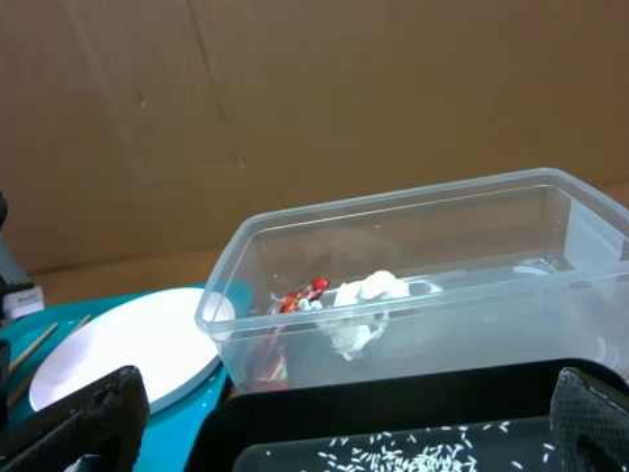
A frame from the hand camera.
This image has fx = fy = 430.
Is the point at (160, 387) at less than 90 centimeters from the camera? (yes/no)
yes
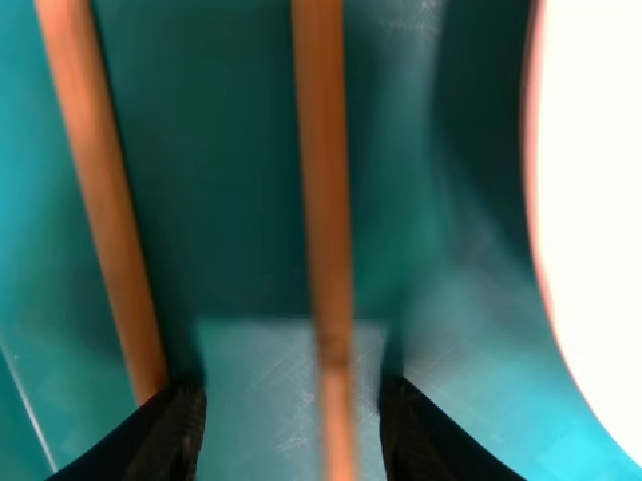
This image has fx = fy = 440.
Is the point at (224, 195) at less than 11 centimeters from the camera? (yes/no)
yes
